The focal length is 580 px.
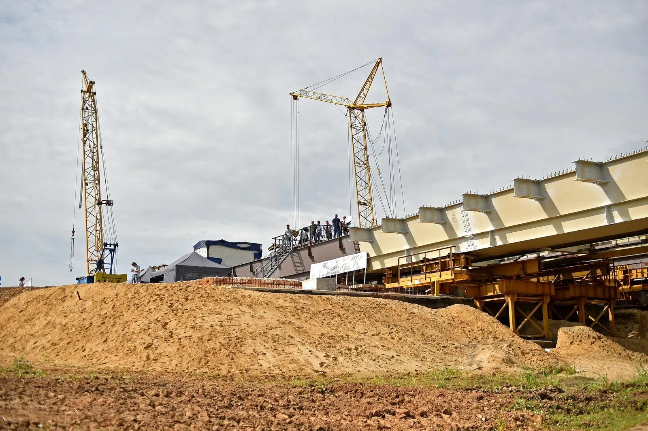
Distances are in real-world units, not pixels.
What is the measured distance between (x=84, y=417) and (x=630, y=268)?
3653 centimetres

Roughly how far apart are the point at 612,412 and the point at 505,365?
677 cm

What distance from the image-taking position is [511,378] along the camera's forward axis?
16469mm

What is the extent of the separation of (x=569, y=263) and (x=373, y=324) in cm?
1496

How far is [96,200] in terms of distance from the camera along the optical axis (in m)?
60.9

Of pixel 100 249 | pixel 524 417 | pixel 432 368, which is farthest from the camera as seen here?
pixel 100 249

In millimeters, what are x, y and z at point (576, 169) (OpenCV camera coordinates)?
(9643, -1763, 22188)

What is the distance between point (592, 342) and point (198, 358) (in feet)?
50.0

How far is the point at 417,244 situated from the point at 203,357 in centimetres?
1705

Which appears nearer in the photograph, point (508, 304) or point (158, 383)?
point (158, 383)

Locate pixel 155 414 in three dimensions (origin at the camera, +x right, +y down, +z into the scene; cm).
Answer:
(-266, 315, 917)

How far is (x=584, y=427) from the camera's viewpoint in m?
10.9

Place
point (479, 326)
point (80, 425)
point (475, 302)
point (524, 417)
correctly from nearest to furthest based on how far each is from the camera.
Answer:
point (80, 425) → point (524, 417) → point (479, 326) → point (475, 302)

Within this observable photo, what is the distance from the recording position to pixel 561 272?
31031 millimetres

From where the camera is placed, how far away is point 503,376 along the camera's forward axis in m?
16.8

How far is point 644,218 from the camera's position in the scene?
21.7 metres

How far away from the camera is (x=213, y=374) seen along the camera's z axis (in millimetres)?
15148

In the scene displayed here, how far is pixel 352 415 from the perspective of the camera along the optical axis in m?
10.9

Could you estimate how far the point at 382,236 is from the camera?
3309cm

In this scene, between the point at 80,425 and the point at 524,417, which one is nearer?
the point at 80,425

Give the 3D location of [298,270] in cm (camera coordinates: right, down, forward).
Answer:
(-172, 371, 3888)

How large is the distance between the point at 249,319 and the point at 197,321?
5.51 ft

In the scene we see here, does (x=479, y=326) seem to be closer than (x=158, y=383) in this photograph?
No
